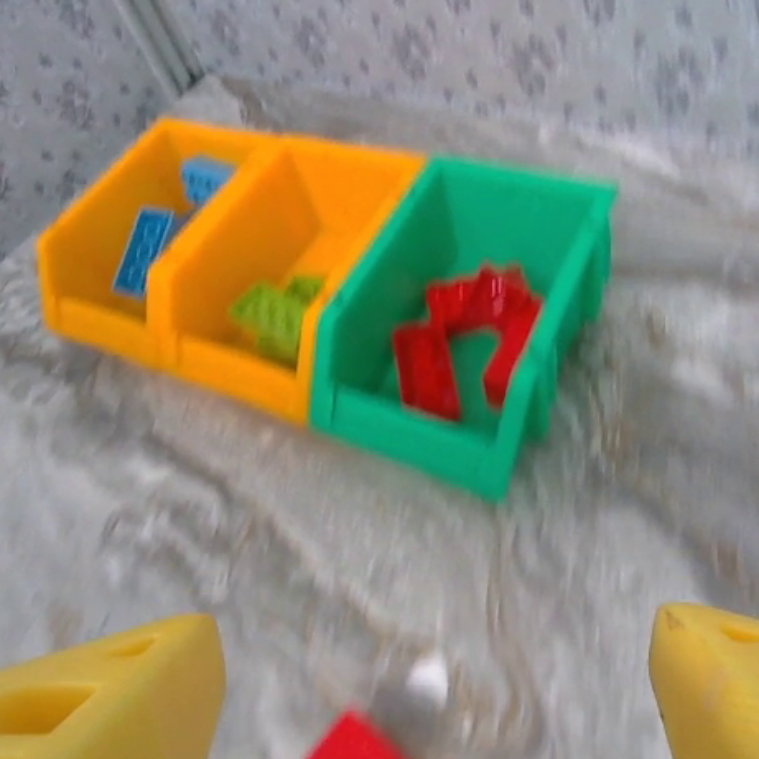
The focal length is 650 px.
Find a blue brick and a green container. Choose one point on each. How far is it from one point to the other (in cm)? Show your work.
Blue brick: pixel (204, 173), depth ≈ 48.0 cm
Green container: pixel (468, 214), depth ≈ 41.5 cm
Difference across the image ≈ 20.0 cm
Depth difference = 48.0 - 41.5 = 6.5 cm
Total distance = sqrt(difference across the image^2 + depth difference^2) = sqrt(20.0^2 + 6.5^2) = 21.0 cm
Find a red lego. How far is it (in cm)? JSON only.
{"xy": [354, 758], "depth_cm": 26.7}
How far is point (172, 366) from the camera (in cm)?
41.0
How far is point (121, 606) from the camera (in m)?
0.36
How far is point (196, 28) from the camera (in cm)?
67.8
